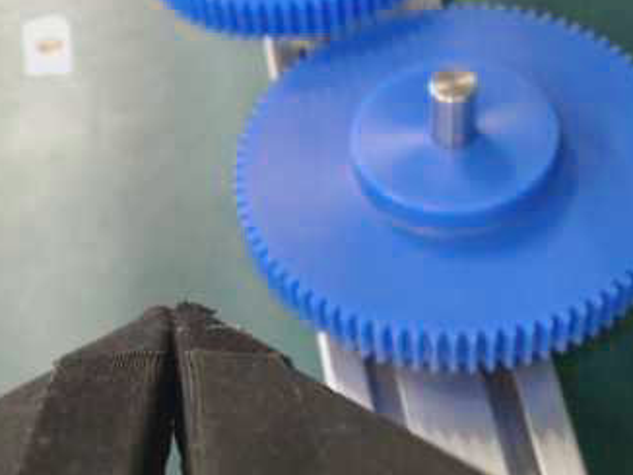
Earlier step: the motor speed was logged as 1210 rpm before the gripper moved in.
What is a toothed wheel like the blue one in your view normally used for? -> It is used to pass turning motion from one part of a machine to another.
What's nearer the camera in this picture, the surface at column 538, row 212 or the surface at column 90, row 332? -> surface at column 538, row 212
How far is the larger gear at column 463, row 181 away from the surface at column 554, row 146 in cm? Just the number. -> 2.6
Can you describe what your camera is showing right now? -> Blue toothed wheels sit over a silver metal rail on a green surface, with the dark tips of a gripper in the foreground.
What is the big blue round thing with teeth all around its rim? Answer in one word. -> Gear
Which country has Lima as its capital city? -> Peru
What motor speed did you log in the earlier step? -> 1210 rpm
